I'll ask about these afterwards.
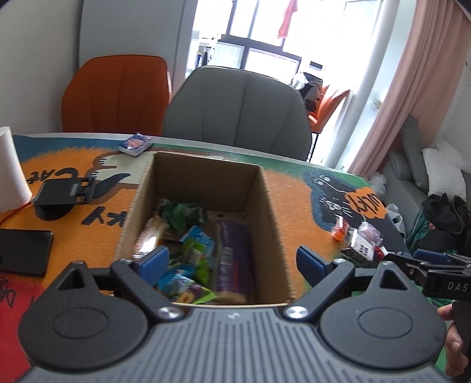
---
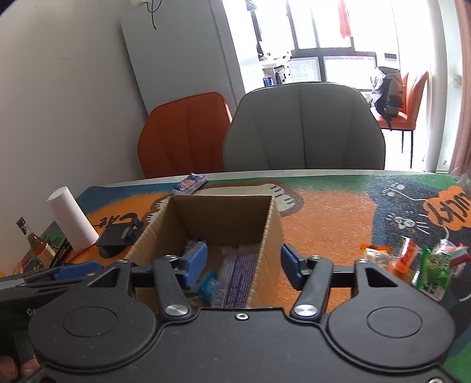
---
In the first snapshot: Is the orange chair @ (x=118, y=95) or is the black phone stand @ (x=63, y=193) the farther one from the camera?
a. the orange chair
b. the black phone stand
a
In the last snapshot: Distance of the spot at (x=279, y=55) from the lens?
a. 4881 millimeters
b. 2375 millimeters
b
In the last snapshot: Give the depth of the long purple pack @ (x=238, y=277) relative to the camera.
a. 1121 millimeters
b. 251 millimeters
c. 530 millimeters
b
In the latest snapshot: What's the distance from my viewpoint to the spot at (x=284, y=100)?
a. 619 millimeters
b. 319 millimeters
a
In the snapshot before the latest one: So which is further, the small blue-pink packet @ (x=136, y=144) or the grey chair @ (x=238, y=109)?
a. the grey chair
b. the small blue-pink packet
a
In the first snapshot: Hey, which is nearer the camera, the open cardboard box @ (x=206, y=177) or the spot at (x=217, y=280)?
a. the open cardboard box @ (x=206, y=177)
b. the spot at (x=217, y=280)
b
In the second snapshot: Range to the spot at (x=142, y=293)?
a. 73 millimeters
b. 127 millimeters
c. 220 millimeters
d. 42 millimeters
c
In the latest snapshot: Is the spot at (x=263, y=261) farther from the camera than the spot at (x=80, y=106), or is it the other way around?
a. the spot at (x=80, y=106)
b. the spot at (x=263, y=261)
a
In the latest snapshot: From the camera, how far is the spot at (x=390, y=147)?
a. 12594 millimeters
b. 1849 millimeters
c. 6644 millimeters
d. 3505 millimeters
b
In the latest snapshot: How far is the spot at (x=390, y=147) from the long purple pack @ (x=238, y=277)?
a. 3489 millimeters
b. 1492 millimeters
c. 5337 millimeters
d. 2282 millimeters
d
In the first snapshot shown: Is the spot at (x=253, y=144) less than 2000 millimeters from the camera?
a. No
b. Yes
b
